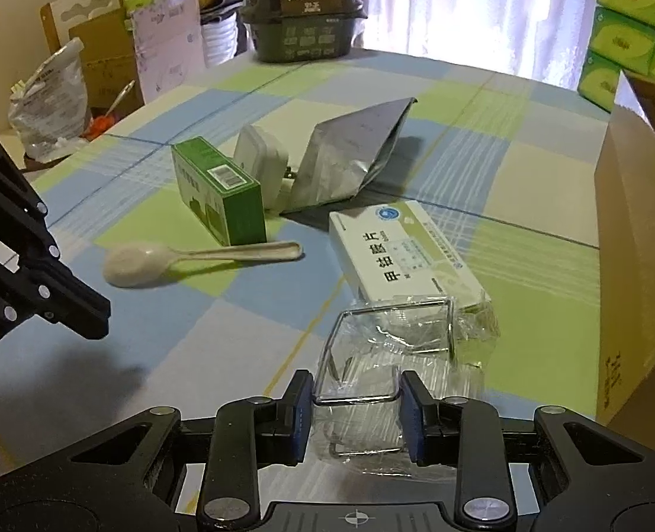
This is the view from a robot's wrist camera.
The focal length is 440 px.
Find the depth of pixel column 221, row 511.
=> 57 mm
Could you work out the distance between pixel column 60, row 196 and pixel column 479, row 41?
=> 1476 mm
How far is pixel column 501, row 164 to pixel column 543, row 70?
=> 1227 mm
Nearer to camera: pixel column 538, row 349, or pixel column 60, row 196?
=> pixel column 538, row 349
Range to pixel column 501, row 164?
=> 436 mm
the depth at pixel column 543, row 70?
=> 1340 mm
